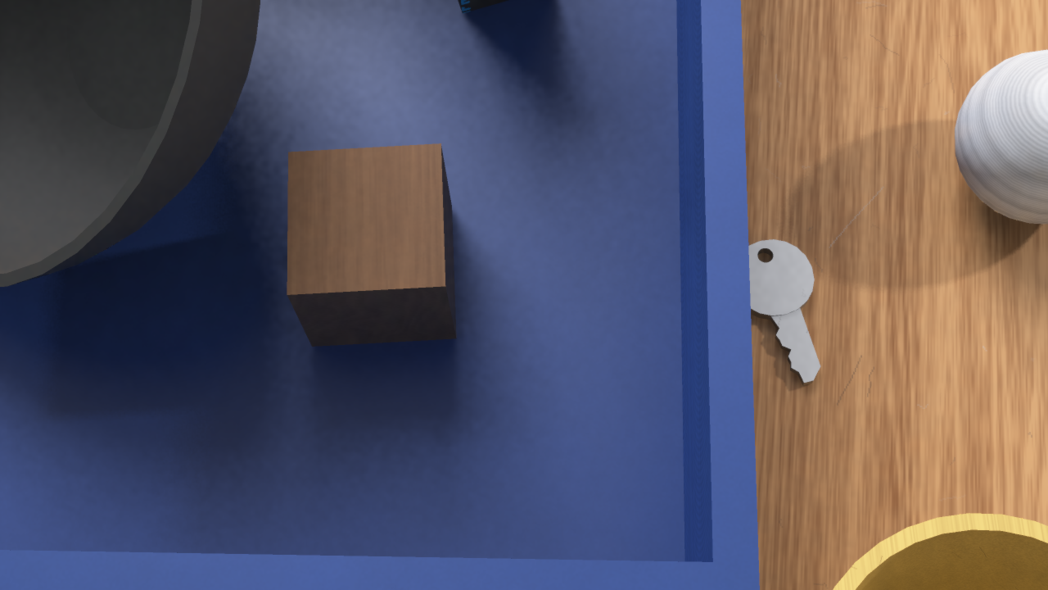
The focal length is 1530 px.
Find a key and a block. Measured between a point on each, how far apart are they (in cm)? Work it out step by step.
Key: pixel (784, 301), depth ≈ 38.4 cm
Block: pixel (371, 245), depth ≈ 35.3 cm
Difference in the image plane ≈ 10.2 cm
Depth difference = 38.4 - 35.3 = 3.1 cm
Distance = √(difference in the image plane² + depth difference²) = √(10.2² + 3.1²) = 10.7 cm
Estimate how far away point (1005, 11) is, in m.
0.42
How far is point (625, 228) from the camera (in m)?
0.39
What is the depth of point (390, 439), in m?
0.37
